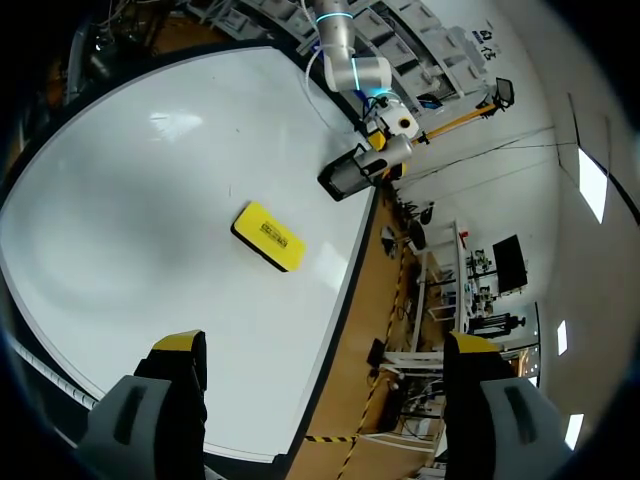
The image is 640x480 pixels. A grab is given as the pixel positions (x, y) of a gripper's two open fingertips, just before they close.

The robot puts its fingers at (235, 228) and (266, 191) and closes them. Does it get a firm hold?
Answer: No

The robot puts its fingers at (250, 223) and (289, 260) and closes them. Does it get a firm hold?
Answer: No

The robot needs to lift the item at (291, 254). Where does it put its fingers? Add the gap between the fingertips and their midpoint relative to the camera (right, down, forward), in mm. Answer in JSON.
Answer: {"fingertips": [[237, 250], [271, 212]], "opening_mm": 88, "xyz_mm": [-100, -21, 292]}

